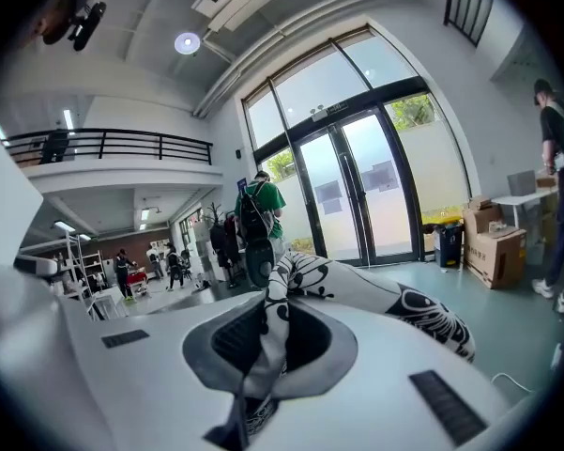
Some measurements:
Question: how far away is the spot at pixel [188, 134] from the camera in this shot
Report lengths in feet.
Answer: approx. 9.7 feet

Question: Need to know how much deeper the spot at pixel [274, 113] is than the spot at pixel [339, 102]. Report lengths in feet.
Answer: approx. 2.6 feet

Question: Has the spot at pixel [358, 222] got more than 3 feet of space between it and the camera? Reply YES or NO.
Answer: YES

